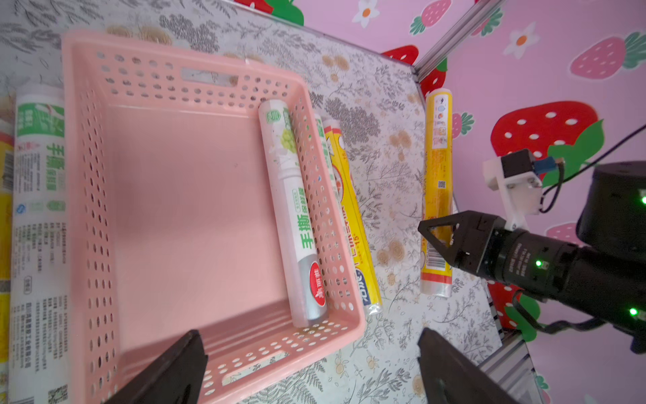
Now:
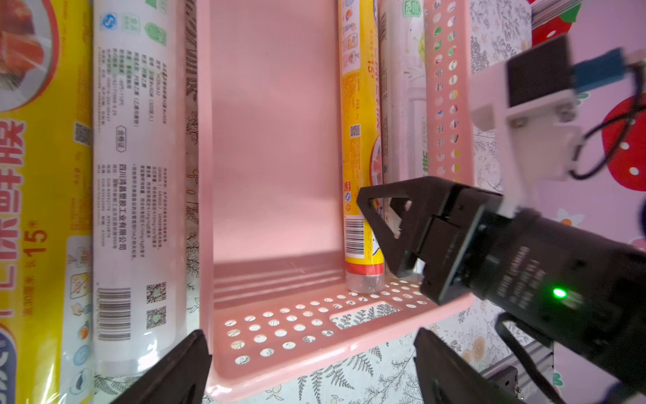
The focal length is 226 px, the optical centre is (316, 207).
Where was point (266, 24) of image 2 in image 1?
[162, 158]
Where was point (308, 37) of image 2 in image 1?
[199, 155]
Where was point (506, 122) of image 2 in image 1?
moved
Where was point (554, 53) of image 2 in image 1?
moved
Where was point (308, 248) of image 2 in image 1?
[218, 320]
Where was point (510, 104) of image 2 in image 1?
moved
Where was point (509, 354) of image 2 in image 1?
hidden
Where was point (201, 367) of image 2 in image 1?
on the gripper
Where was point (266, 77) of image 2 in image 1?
[165, 195]
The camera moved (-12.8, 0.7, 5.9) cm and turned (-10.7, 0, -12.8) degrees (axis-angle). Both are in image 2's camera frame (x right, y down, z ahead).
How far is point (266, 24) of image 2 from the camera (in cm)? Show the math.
Same point in image 1: (162, 158)
Lens distortion: small, but non-square pixels can throw off triangulation
Depth ~ 21.5 cm
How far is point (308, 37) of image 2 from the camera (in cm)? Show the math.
Same point in image 1: (199, 155)
Lens distortion: small, but non-square pixels can throw off triangulation
Depth ~ 23.5 cm
